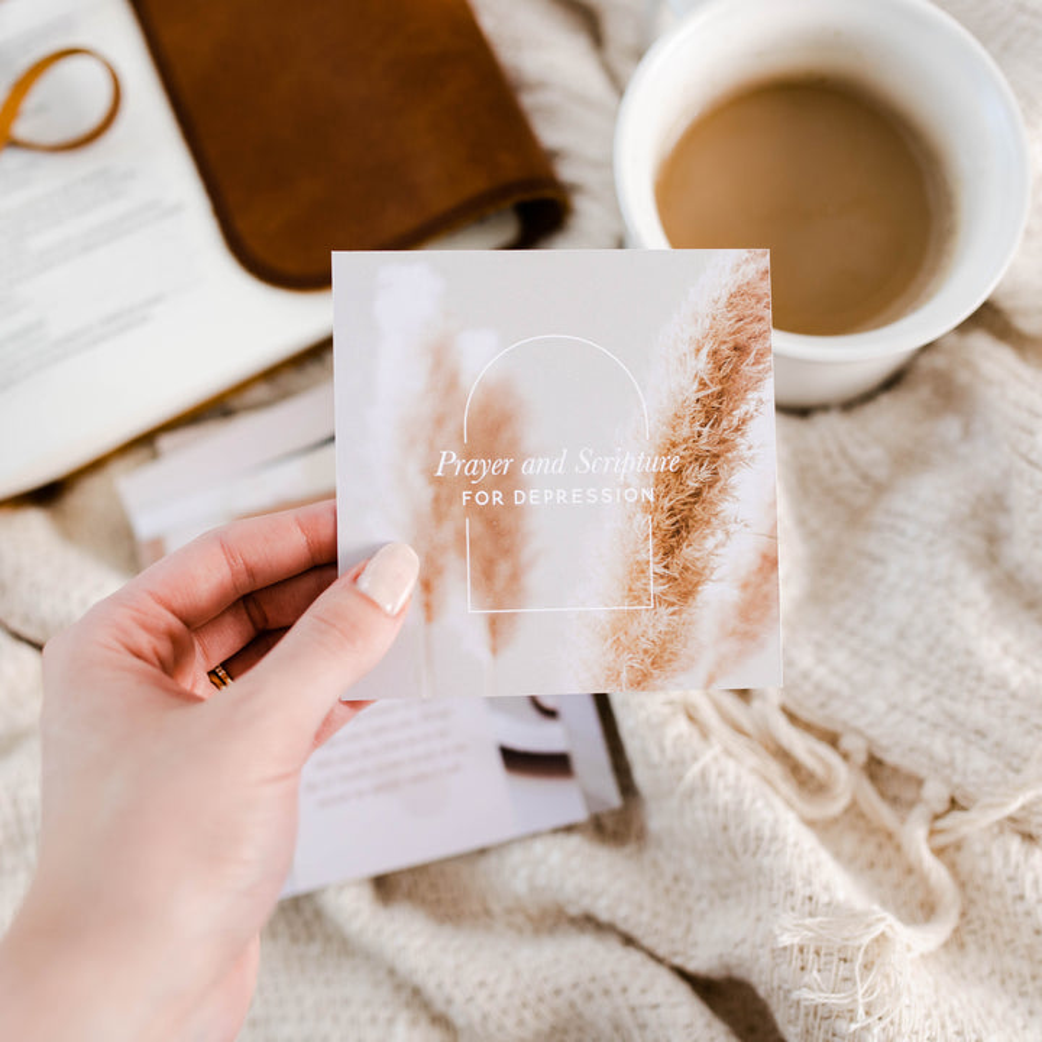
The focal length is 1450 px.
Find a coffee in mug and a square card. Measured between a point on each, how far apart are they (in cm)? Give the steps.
Coffee in mug: pixel (815, 198), depth ~ 37.2 cm
Square card: pixel (563, 468), depth ~ 29.9 cm
Difference across the image ~ 9.8 cm
Depth difference = 37.2 - 29.9 = 7.3 cm
Total distance = sqrt(difference across the image**2 + depth difference**2) = sqrt(9.8**2 + 7.3**2) = 12.2 cm
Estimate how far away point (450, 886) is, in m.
0.41
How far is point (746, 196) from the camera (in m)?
0.37
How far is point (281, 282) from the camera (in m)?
0.41
